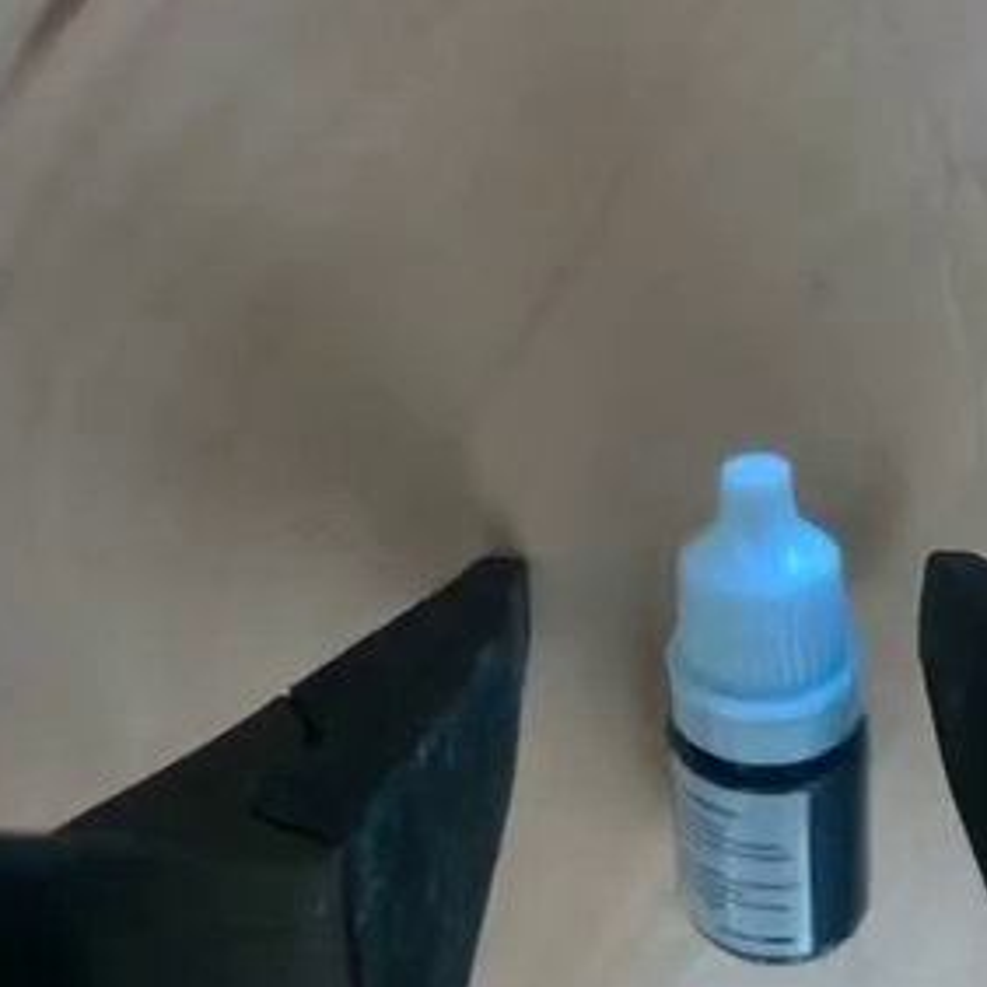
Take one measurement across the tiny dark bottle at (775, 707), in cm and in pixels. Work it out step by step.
Real span ~ 1.7 cm
Opposite edges: (668, 712), (864, 703)
Apparent span = sqrt((864 - 668)**2 + (712 - 703)**2) = 196 px
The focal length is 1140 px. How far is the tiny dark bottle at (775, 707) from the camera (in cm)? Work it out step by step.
Depth = focal length * real span / apparent span = 1140 * 1.7 / 196 = 9.9 cm
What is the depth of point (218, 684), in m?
0.102
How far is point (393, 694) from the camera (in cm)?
7.5
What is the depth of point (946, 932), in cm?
12.8
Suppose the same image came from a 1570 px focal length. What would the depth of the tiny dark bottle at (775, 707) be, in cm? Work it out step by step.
Depth = focal length * real span / apparent span = 1570 * 1.7 / 196 = 13.6 cm
